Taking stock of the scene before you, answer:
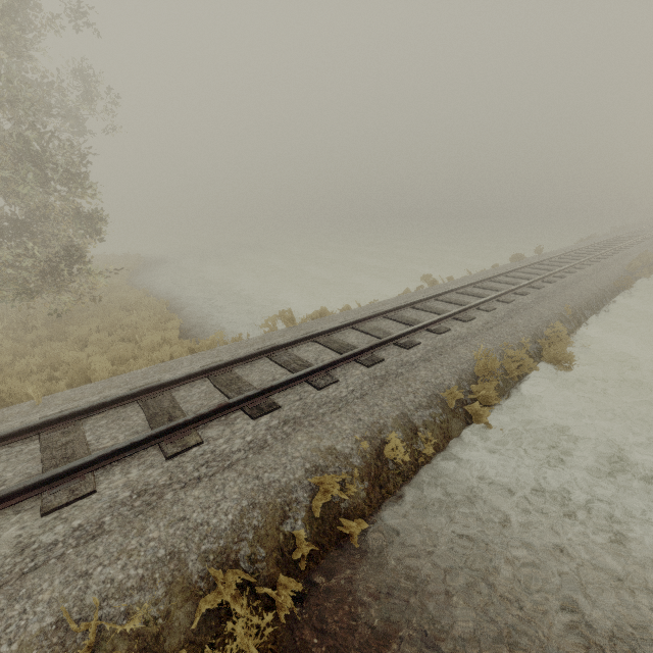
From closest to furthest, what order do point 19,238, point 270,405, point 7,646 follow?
point 7,646 < point 270,405 < point 19,238

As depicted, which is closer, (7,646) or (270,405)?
(7,646)

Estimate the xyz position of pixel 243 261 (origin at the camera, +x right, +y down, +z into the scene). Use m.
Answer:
(-6.73, -5.24, 26.42)

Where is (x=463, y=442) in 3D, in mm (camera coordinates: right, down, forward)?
(2563, 2163, 6098)

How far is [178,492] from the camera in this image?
4.36 metres

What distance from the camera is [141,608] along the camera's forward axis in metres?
3.22

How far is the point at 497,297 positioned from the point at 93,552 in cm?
1245

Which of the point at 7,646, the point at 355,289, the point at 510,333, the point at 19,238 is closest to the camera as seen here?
the point at 7,646

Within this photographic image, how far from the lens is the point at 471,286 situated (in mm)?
13445

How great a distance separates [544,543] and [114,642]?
500cm

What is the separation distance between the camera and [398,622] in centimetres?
347

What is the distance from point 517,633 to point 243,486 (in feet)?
11.3

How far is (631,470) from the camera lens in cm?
554

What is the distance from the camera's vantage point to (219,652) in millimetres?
3186

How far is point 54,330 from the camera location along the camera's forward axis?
10672mm

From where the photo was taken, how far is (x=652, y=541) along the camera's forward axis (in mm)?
4352

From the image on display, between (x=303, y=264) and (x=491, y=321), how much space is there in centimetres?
1746

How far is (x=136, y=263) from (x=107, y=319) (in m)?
15.5

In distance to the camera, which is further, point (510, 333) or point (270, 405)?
point (510, 333)

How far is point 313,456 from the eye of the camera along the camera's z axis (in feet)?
16.2

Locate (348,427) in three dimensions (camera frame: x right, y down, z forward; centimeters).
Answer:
(37, 171, 556)

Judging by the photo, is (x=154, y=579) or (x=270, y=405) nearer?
(x=154, y=579)
